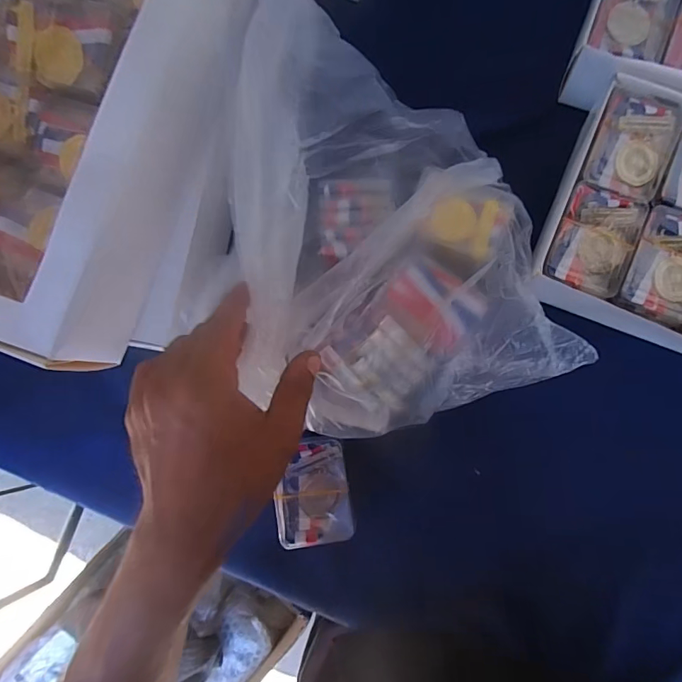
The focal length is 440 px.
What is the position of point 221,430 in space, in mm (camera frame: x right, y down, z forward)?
(-61, 47, 239)

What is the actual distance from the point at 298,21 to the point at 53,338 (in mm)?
263

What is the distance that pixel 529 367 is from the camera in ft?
0.980

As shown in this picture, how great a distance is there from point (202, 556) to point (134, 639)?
5.5 centimetres

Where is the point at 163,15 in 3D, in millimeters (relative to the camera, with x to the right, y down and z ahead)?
(-108, -202, 296)

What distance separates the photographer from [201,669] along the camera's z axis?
547mm

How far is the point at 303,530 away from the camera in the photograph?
341 mm

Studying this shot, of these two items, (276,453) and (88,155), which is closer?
(276,453)

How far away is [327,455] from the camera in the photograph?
1.130 ft

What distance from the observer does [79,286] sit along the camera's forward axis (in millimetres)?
298

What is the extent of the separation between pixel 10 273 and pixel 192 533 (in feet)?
0.689

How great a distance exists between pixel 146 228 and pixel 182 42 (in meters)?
0.121

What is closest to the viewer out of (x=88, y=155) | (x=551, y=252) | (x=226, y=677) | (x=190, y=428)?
(x=190, y=428)

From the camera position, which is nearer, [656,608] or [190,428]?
[190,428]

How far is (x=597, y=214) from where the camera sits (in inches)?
12.44

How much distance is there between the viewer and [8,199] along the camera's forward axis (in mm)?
321

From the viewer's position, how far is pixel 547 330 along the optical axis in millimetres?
286

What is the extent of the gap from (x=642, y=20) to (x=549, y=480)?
0.386 metres

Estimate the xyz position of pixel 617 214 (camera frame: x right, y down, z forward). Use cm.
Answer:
(21.0, -9.5, 31.4)

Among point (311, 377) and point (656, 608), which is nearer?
point (311, 377)

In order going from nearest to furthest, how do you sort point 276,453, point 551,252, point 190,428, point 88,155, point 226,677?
point 190,428
point 276,453
point 88,155
point 551,252
point 226,677

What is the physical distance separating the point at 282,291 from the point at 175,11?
0.187 meters

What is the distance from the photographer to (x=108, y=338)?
1.086 ft
